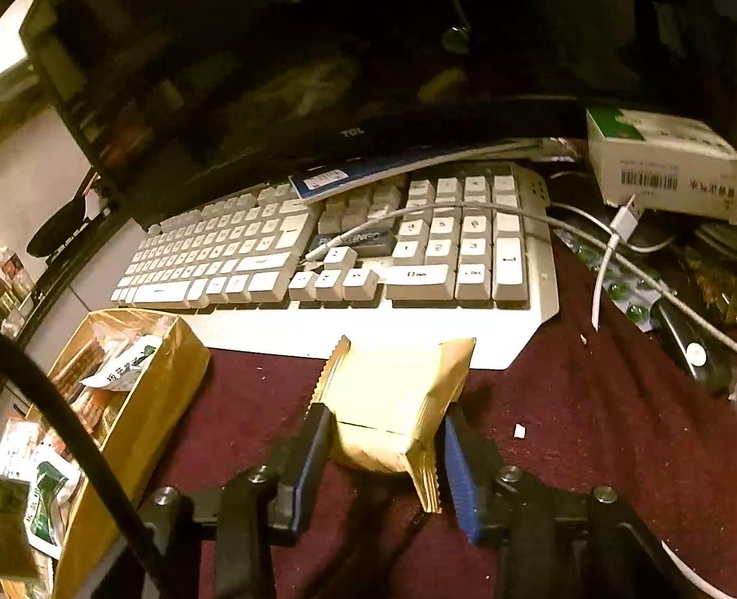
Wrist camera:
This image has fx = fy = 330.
Question: Find the real distance, not the image one, between the plain gold packet at (393, 393) and the white keyboard at (334, 254).
Answer: 11.7 cm

Question: Find the real distance, not the image one, between the blister pack at (622, 291) and the dark monitor at (281, 72).
Answer: 28.1 cm

Question: Find the real distance, not the image one, between point (349, 144) and point (314, 453).
Answer: 23.6 cm

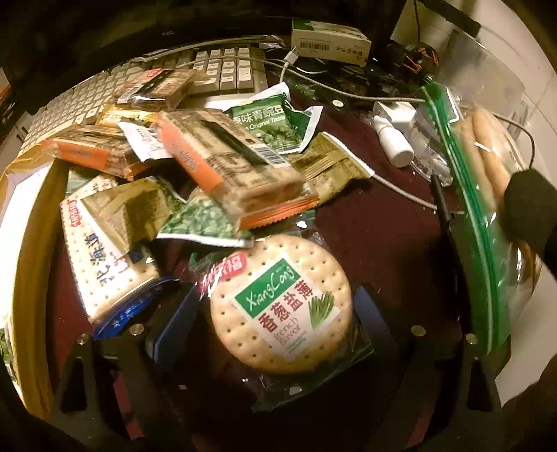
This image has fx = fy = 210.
Question: Find the real distance, not the image one, between the small white bottle at (393, 141) and the green pea bag at (268, 125).
Answer: 10.7 cm

Question: Find the real distance, not the image one, between the orange-edged cracker pack at (236, 167) and the square cracker pack at (101, 257).
Answer: 9.8 cm

Question: Find the real distance, not the image one, between the dark red cloth at (376, 229) and point (296, 132).
Answer: 9.6 cm

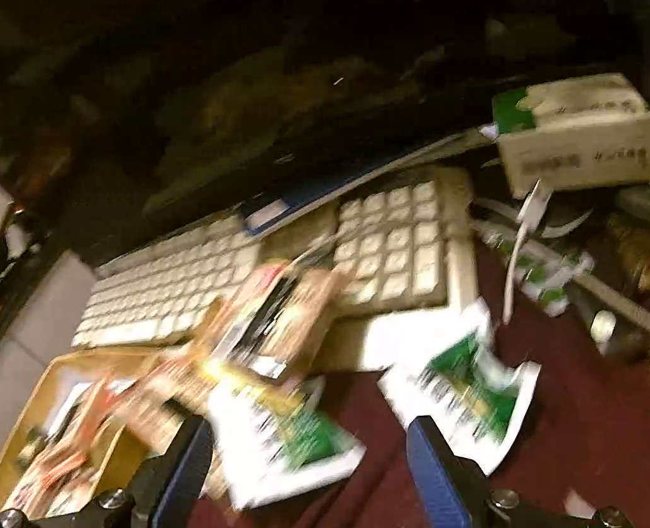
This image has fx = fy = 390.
Question: Find the real distance, not the image one, between the brown pack at (275, 323) and point (550, 116).
Answer: 18.2 cm

Question: Find the real distance, not the image one, between point (320, 64) and point (71, 315).
Answer: 109.1 cm

Question: Find the real distance, not the image one, between point (50, 142) and point (213, 220).
Answer: 21.0 cm

